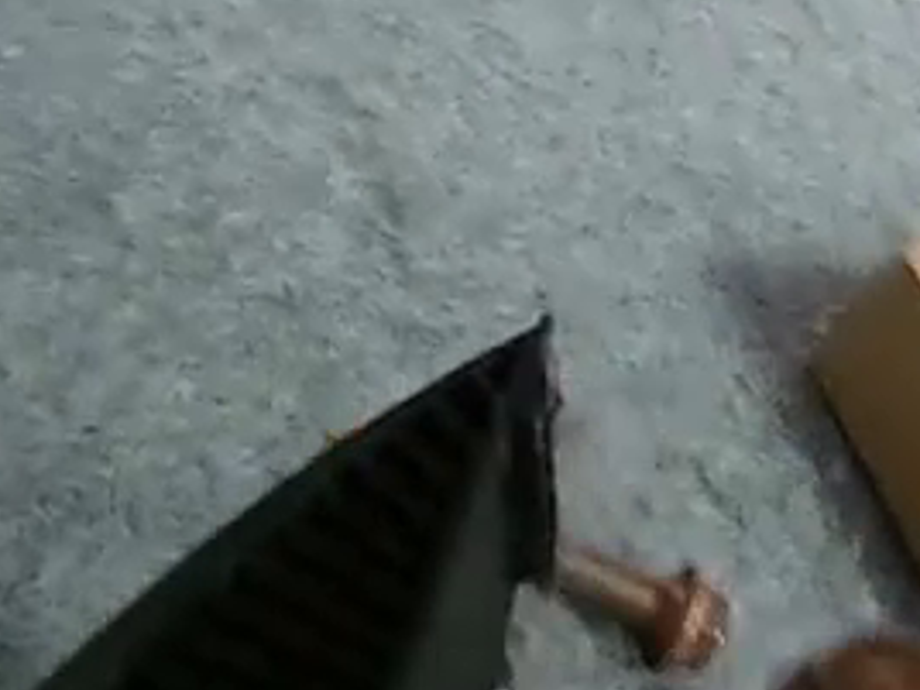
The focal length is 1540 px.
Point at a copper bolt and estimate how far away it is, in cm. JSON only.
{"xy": [674, 616], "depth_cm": 26.9}
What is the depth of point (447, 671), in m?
0.103
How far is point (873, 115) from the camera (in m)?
0.481
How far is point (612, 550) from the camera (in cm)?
28.8
